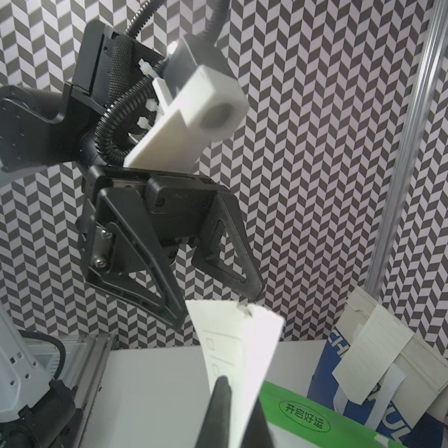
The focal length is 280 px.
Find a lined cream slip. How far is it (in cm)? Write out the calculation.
Position in the image: (372, 354)
Edge pixels: (342, 389), (395, 317)
Size in pixels = √((395 − 342)² + (389 − 317)²) = 89 px
Real size ≈ 13.6 cm
Depth = focal length × real size ÷ size in pixels = 280 × 13.6 ÷ 89 = 42.8 cm
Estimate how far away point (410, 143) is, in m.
0.655
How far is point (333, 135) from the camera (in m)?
0.655
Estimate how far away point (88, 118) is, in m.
0.251
